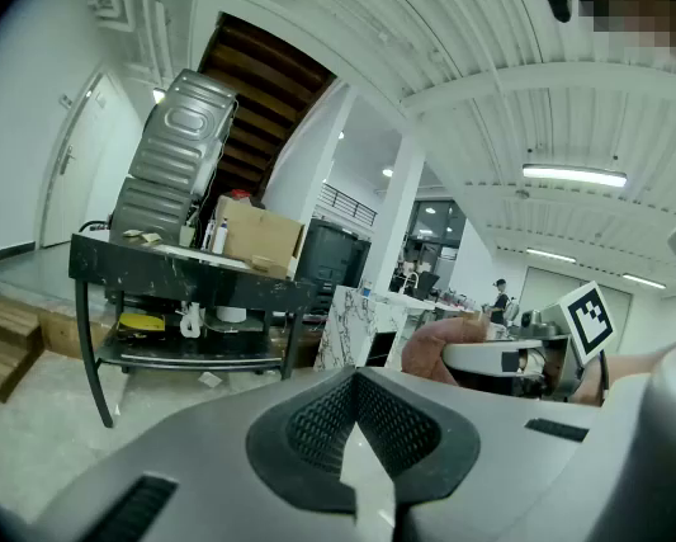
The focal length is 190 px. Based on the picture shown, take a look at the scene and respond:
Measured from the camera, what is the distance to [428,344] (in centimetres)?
18.5

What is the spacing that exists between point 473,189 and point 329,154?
282.6 cm

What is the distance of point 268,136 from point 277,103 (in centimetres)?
46.0

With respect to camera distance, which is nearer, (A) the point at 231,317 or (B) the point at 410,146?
(A) the point at 231,317

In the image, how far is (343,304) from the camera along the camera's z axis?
1481mm

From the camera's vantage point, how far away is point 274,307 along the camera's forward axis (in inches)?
32.45

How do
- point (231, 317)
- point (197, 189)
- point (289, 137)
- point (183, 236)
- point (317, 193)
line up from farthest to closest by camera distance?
point (289, 137) > point (317, 193) > point (231, 317) > point (197, 189) > point (183, 236)

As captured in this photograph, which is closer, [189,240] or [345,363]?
[189,240]

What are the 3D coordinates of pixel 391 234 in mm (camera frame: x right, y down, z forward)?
(541, -380, 1893)

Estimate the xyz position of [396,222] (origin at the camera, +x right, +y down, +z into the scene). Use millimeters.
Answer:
(597, -502, 1891)

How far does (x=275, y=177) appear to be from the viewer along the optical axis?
2613 mm

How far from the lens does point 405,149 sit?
197.4cm

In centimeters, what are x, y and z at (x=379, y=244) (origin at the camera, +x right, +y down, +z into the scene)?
(44.1, -28.5, 198.6)

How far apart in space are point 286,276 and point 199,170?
1.013 meters

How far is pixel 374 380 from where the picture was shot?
9.1cm

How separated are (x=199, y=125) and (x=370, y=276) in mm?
1957

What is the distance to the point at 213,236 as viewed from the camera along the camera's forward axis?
0.975 m

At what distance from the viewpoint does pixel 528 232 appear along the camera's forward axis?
10.567 ft

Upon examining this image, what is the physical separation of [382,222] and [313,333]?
1.343m

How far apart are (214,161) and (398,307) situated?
184.8 centimetres

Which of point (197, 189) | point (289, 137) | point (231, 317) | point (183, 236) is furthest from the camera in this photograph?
point (289, 137)

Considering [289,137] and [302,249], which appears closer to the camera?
[302,249]

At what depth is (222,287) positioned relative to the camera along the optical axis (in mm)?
683
